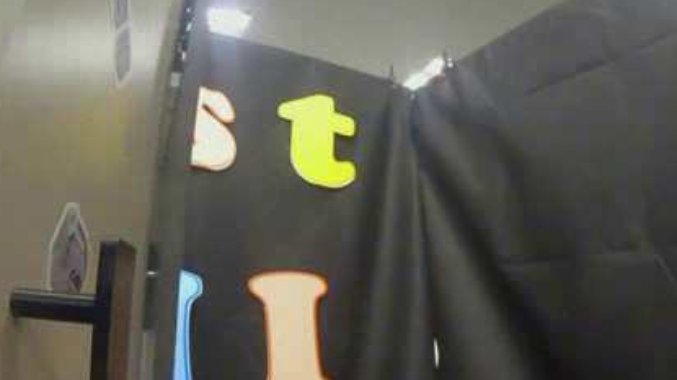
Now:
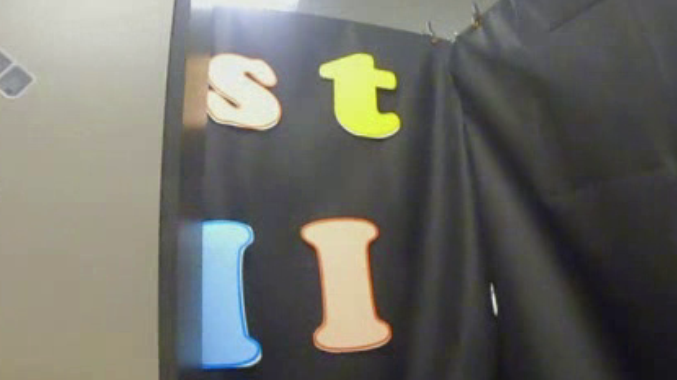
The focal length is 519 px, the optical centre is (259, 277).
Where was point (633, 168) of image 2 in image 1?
[603, 245]
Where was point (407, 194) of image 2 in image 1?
[357, 249]
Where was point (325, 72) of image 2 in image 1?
[284, 112]
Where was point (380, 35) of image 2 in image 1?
[342, 75]
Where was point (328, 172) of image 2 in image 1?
[280, 220]
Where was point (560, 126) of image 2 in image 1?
[527, 194]
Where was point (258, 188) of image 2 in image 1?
[209, 234]
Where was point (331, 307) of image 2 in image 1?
[277, 364]
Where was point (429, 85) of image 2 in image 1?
[386, 135]
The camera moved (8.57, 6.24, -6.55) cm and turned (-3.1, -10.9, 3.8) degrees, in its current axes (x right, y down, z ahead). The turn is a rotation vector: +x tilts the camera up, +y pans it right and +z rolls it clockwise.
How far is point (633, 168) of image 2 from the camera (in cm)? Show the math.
In image 1: (603, 245)
Lens distortion: too large to triangulate
Depth by eye ≈ 67.2 cm
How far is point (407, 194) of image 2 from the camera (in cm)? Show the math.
In image 1: (357, 249)
Lens distortion: too large to triangulate
Depth by eye ≈ 115.6 cm
